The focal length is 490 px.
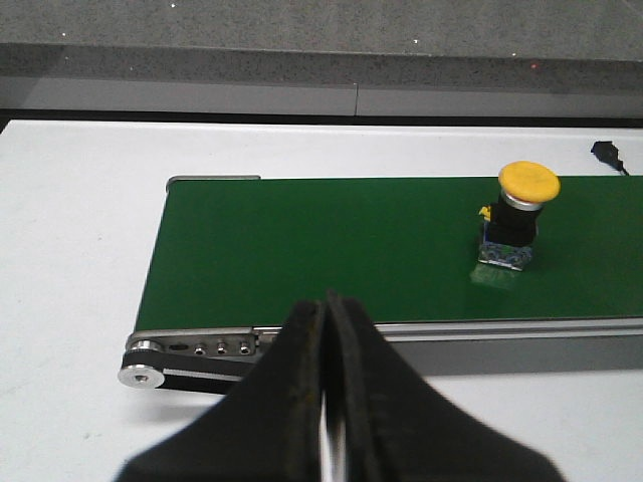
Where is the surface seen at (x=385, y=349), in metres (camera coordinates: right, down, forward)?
(0.011, 0.023, 0.086)

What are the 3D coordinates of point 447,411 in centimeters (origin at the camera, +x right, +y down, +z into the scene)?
(1.7, 2.5, 6.7)

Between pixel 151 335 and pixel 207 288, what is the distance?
0.160ft

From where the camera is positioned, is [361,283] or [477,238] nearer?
[361,283]

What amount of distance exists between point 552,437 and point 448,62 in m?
0.390

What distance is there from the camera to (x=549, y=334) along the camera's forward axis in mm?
346

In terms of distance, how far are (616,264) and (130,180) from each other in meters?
0.454

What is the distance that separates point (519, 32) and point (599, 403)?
429mm

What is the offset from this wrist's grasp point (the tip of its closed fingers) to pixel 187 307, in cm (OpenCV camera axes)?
(-9.0, 2.5, 21.5)

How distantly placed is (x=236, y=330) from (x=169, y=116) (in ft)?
1.209

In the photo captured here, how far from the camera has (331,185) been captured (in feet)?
1.410

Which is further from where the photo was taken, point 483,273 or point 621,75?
point 621,75

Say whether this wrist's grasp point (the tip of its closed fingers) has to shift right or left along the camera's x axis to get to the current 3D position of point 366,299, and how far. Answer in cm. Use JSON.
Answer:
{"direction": "right", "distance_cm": 3.1}

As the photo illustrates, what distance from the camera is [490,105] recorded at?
60.6cm

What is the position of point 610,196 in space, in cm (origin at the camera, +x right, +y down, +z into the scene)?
(24.9, -2.1, 43.2)

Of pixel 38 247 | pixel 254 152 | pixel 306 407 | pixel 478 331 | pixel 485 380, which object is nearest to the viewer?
pixel 306 407

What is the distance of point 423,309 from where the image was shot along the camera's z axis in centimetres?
33.9

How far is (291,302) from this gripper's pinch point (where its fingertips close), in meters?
0.225

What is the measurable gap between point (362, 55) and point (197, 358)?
1.243ft

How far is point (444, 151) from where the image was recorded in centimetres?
58.8

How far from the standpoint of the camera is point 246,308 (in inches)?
13.14

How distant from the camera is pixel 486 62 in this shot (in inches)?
22.08

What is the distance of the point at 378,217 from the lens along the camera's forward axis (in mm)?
403

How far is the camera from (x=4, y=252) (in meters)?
0.446

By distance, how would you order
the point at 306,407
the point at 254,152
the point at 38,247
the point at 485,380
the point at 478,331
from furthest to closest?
the point at 254,152 > the point at 38,247 > the point at 485,380 > the point at 478,331 > the point at 306,407

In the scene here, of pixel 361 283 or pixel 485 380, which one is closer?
pixel 361 283

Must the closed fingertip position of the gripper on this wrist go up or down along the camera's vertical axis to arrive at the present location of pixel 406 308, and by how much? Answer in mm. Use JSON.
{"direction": "down", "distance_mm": 27}
